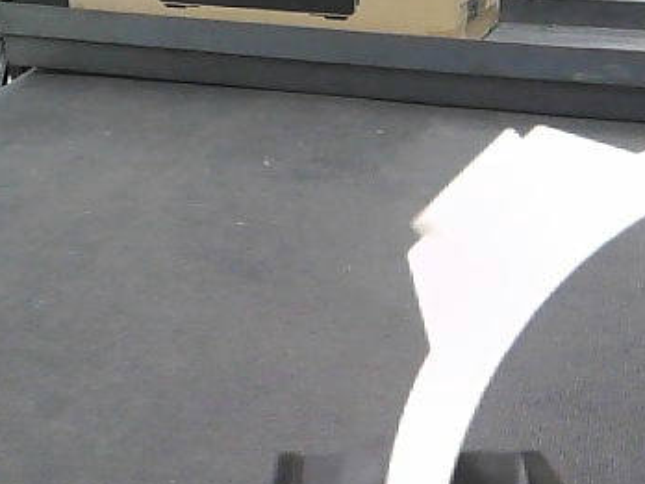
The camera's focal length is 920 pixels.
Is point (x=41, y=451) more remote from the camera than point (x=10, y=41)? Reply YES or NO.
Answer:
NO
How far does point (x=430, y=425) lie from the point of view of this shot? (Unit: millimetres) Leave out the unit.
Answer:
98
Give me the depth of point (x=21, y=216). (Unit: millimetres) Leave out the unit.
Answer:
856
